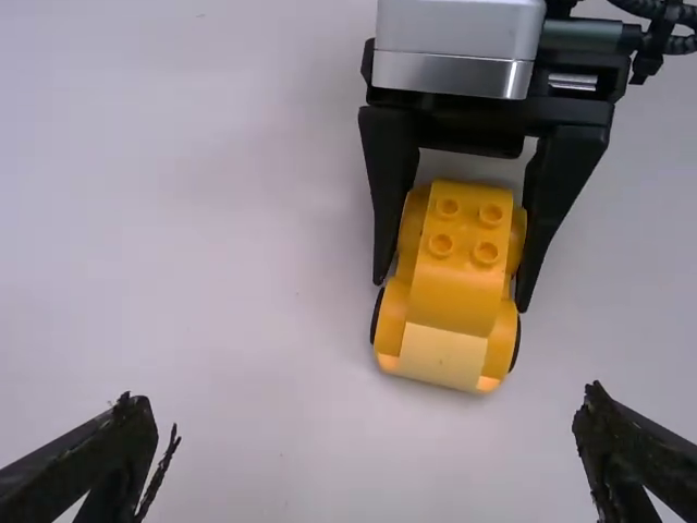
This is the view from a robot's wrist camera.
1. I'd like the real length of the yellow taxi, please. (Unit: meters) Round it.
0.09
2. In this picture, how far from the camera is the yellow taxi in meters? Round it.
0.16
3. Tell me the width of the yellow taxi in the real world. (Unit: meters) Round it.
0.05
